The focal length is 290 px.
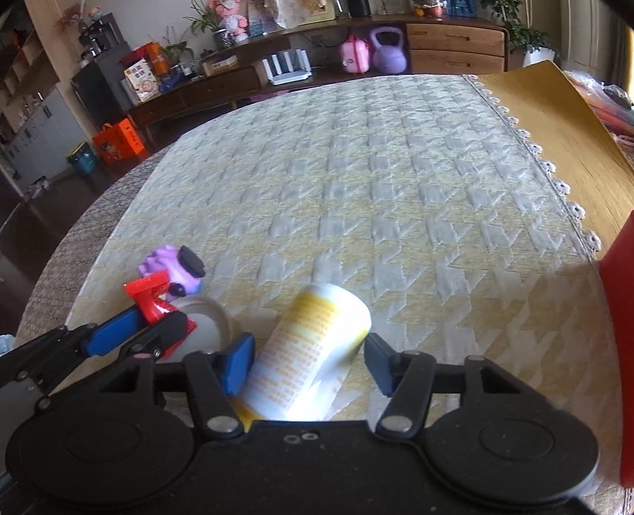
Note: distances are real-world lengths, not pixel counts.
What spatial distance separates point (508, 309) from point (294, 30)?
5.557ft

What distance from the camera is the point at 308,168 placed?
289mm

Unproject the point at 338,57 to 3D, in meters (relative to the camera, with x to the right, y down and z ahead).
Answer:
(0.158, -1.240, 1.393)

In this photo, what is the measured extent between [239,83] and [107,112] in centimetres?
124.9

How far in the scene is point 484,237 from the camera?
7.59 inches

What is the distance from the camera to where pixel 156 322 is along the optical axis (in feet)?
0.50

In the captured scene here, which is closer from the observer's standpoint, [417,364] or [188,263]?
[417,364]

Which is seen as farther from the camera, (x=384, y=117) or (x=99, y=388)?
(x=384, y=117)

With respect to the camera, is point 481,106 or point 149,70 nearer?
point 481,106

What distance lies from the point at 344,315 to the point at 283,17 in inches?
71.36

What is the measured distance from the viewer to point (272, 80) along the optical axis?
1.46 metres

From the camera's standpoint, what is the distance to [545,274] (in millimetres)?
161

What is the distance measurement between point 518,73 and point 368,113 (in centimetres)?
31.3

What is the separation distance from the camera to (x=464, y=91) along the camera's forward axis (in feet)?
1.13

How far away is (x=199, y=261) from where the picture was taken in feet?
0.71

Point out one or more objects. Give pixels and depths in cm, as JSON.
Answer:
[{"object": "bottle", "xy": [313, 353], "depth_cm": 11.6}]

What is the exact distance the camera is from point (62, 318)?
10.37 inches

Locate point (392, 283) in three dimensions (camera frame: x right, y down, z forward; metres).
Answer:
(0.054, 0.009, 0.190)
